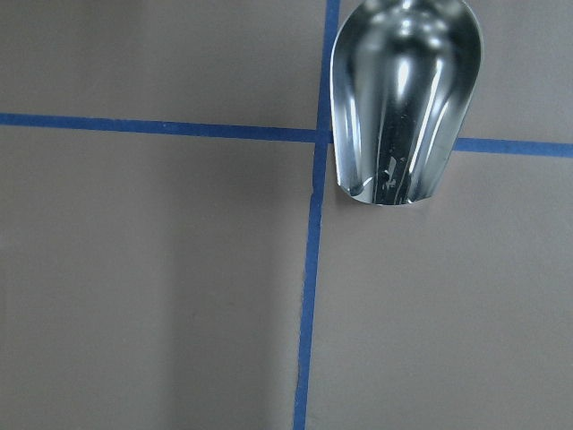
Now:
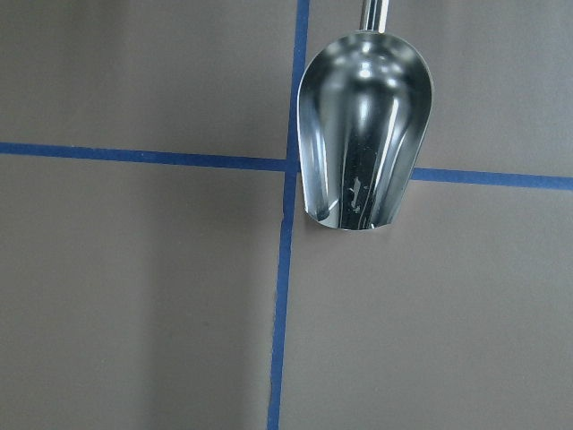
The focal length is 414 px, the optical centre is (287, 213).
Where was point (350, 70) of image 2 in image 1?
[389, 29]
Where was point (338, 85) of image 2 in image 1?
[376, 46]
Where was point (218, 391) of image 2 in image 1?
[243, 373]
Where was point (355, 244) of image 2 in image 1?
[390, 220]
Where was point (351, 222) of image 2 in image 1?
[386, 197]
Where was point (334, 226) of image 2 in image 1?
[368, 201]
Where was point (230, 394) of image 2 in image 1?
[256, 377]
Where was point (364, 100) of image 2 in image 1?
[404, 63]
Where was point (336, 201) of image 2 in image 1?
[370, 174]
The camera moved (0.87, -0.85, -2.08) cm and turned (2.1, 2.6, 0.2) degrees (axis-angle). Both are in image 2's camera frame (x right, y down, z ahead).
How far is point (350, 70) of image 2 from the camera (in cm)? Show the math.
In image 1: (389, 29)
Lens distortion: small
With the camera's turn undone = (389, 29) rotated by (-2.1, -2.6, -0.2) degrees = (367, 48)
Disparity in y = 48 - 70 = -22 px
Pixels from centre = 48 - 213 = -165 px
Depth = (focal length * move down - pixels from centre * move ahead) / disparity = (414 * (-0.85) - (-165) * (-2.08)) / (-22) = (-351.9 - 343.2) / (-22) = -695.1 / (-22) = 31.6 cm
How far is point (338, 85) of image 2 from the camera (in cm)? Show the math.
In image 1: (376, 46)
Lens distortion: small
With the camera's turn undone = (376, 46) rotated by (-2.1, -2.6, -0.2) degrees = (355, 64)
Disparity in y = 64 - 85 = -21 px
Pixels from centre = 64 - 213 = -149 px
Depth = (focal length * move down - pixels from centre * move ahead) / disparity = (414 * (-0.85) - (-149) * (-2.08)) / (-21) = (-351.9 - 309.92) / (-21) = -661.82 / (-21) = 31.5 cm
